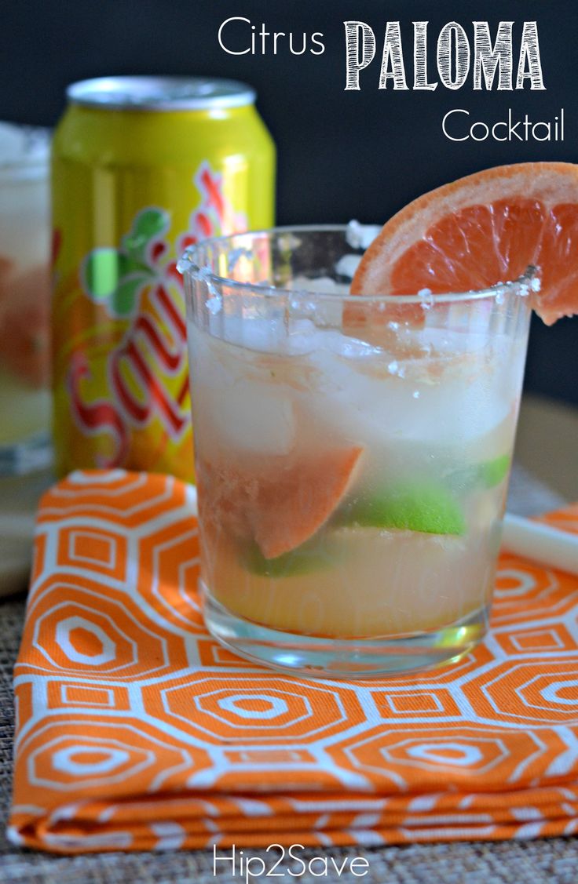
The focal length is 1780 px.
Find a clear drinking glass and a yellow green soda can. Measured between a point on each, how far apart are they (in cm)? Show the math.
Clear drinking glass: pixel (345, 456), depth ≈ 40.5 cm
Yellow green soda can: pixel (133, 250), depth ≈ 52.8 cm
Offset in the image plane ≈ 8.4 cm
Depth offset = 52.8 - 40.5 = 12.3 cm
Total distance = sqrt(offset in the image plane^2 + depth offset^2) = sqrt(8.4^2 + 12.3^2) = 14.9 cm
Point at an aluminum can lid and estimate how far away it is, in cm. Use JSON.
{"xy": [160, 94], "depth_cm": 54.4}
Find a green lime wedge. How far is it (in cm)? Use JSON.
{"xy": [409, 509], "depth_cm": 40.8}
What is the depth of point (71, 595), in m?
0.442
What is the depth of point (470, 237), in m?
0.409
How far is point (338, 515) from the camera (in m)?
0.407
